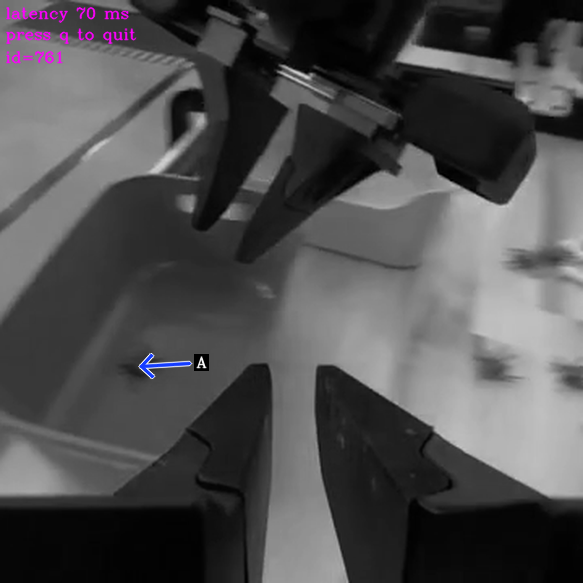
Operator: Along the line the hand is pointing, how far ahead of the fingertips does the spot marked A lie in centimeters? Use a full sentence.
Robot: The approach-axis offset between the TCP and the spot marked A is 21.7 centimeters.
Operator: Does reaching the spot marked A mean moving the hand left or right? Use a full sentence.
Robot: Horizontally, the spot marked A is offset from the gripper to the left.
